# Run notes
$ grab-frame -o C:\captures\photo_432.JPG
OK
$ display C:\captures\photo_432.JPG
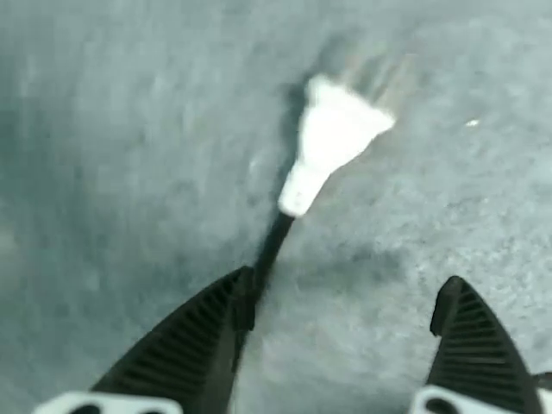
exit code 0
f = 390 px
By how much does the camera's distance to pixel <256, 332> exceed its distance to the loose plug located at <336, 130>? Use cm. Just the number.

2.9

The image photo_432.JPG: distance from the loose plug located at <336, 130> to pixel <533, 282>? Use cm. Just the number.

8.6

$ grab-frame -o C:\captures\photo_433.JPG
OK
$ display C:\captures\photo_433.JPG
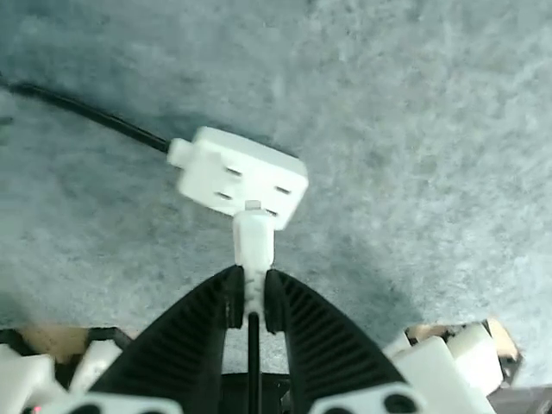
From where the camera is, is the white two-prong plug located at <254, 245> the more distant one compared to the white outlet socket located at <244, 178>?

no

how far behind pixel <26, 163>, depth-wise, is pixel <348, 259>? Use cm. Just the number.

4.8

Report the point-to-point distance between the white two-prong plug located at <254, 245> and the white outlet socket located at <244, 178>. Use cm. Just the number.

3.6

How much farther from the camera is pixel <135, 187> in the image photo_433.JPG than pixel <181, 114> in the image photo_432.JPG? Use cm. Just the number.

6.2

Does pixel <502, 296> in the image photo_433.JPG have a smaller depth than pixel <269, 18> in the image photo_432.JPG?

no

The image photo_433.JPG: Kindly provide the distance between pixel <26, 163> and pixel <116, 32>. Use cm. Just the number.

6.8

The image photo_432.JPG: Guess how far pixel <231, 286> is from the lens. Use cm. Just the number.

11.4

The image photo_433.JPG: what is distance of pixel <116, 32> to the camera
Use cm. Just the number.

14.2

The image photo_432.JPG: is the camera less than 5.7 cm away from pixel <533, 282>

no

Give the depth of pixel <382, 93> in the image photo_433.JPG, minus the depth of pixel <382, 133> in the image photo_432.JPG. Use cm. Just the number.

4.7

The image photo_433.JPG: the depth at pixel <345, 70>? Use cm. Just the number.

15.5

